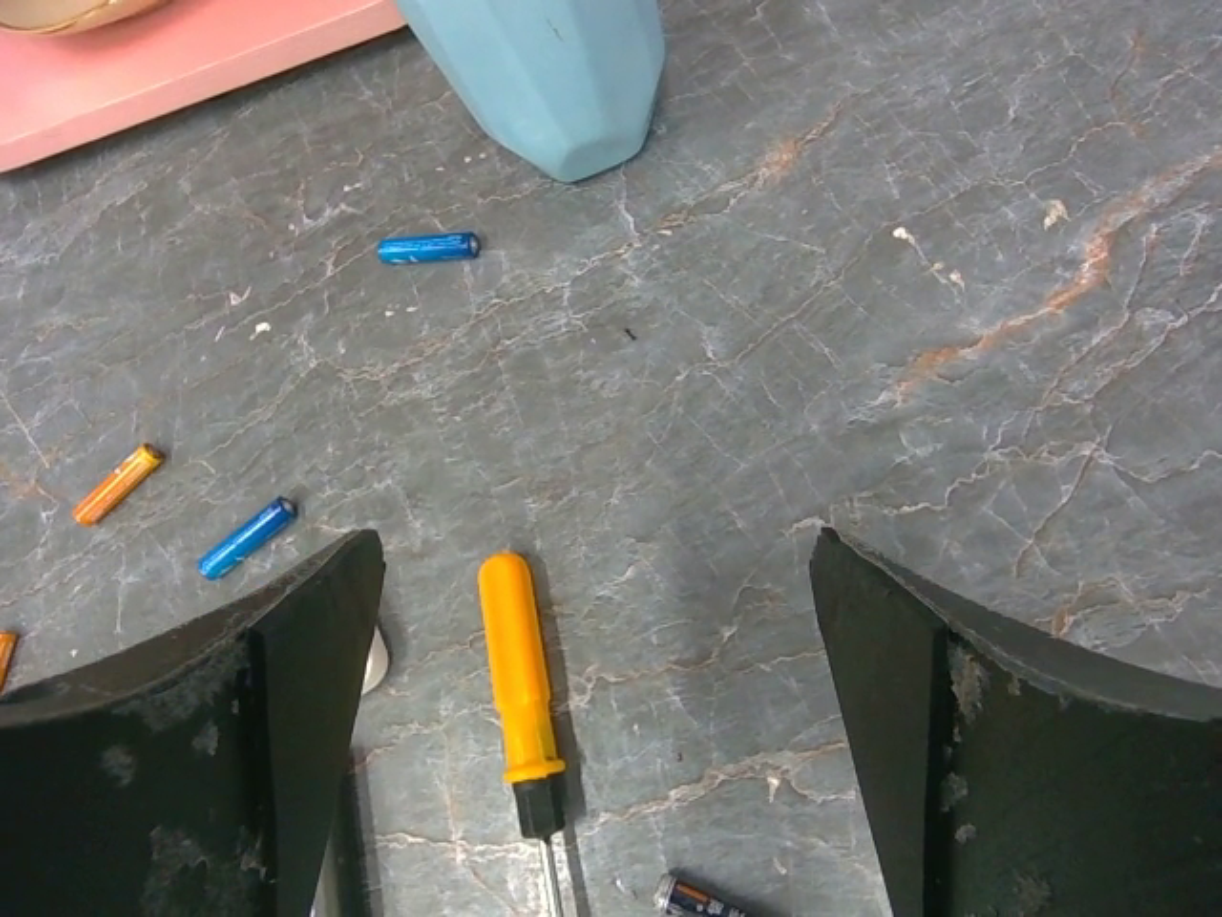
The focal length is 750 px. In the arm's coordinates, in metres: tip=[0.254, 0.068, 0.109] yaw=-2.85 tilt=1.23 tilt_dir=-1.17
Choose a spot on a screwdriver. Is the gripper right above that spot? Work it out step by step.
Screwdriver: at (506, 593)
Going straight down, the gripper lands at: (689, 614)
Offset right in the image ~ -0.057 m
Offset up in the image ~ 0.009 m
Image right, in the arm's axes = (cos(yaw), sin(yaw)) = (cos(-2.85), sin(-2.85)) = (-0.958, -0.287)
Image up, in the arm's axes = (-sin(yaw), cos(yaw)) = (0.287, -0.958)
Move = offset right * image right + offset up * image up = -0.057 * (-0.958, -0.287) + 0.009 * (0.287, -0.958) = (0.057, 0.008) m
New position = tip + move = (0.254, 0.068) + (0.057, 0.008) = (0.311, 0.076) m
Length of the move = sqrt(0.057**2 + 0.008**2) = 0.058 m
Lined up (within 0.02 m)? 0.058 >= 0.02, so no
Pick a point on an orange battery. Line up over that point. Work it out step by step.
Orange battery: at (142, 463)
Going straight down, the gripper lands at: (689, 614)
Offset right in the image ~ -0.229 m
Offset up in the image ~ 0.073 m
Image right, in the arm's axes = (cos(yaw), sin(yaw)) = (cos(-2.85), sin(-2.85)) = (-0.958, -0.287)
Image up, in the arm's axes = (-sin(yaw), cos(yaw)) = (0.287, -0.958)
Move = offset right * image right + offset up * image up = -0.229 * (-0.958, -0.287) + 0.073 * (0.287, -0.958) = (0.240, -0.004) m
New position = tip + move = (0.254, 0.068) + (0.240, -0.004) = (0.494, 0.064) m
Length of the move = sqrt(0.240**2 + (-0.004)**2) = 0.240 m
Already lined up (within 0.02 m)? 0.240 >= 0.02, so no
